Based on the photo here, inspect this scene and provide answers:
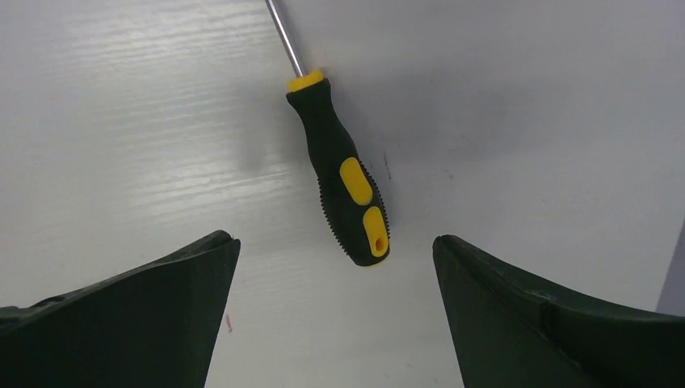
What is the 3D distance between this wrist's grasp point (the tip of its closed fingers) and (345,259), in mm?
74

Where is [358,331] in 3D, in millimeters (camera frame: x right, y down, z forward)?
(13, 99, 249)

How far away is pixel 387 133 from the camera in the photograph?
184mm

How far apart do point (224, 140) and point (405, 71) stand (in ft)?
0.322

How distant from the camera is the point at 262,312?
9.22 inches

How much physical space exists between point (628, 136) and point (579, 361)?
0.191 meters

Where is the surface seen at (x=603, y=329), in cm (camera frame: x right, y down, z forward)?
(4.0, 2.1, 5.2)

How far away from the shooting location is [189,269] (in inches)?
3.97

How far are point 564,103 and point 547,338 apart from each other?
0.160 metres

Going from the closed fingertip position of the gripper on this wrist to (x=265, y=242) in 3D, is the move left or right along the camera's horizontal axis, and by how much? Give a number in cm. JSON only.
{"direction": "left", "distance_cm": 4.2}

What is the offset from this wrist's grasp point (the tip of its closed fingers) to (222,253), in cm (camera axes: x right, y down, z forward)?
(-4.1, 0.4, -2.1)

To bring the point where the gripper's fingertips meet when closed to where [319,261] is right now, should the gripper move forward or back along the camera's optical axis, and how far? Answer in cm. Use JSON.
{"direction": "forward", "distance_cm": 6.9}

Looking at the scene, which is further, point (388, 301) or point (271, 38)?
point (388, 301)

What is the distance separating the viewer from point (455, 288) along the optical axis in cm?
11.8

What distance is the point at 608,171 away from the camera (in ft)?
0.665

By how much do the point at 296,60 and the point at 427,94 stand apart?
0.223ft

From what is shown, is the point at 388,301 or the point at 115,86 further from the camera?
the point at 388,301

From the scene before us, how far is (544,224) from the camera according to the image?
0.710 ft

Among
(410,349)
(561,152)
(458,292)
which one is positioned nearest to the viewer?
(458,292)

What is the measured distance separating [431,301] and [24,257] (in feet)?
0.833

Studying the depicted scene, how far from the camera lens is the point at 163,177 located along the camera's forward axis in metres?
0.186

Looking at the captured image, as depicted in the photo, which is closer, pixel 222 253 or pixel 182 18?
pixel 222 253

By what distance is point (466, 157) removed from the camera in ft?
0.635

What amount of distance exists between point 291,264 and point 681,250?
26.0cm

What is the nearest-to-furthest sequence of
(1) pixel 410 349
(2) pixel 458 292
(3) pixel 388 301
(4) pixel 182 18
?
(2) pixel 458 292 < (4) pixel 182 18 < (3) pixel 388 301 < (1) pixel 410 349

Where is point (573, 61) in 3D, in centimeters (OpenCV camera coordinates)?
(11.8, -6.6, 17.4)

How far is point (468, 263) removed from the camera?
0.106 metres
